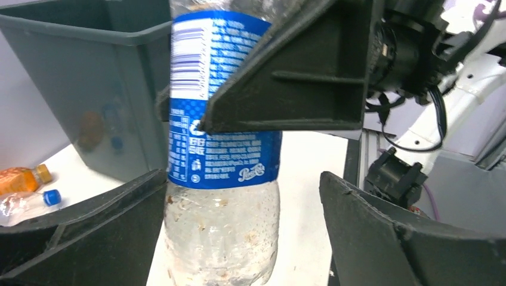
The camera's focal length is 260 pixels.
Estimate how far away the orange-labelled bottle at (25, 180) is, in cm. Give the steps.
Real size ≈ 5.0 cm
Edge pixels: (24, 167), (26, 191)
Size in pixels = √((26 − 24)² + (191 − 167)²) = 24 px
Distance = focal length × real size ÷ size in pixels = 260 × 5.0 ÷ 24 = 54.2 cm
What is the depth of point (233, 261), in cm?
12.4
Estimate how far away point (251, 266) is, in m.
0.128
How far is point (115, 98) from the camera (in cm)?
39.7
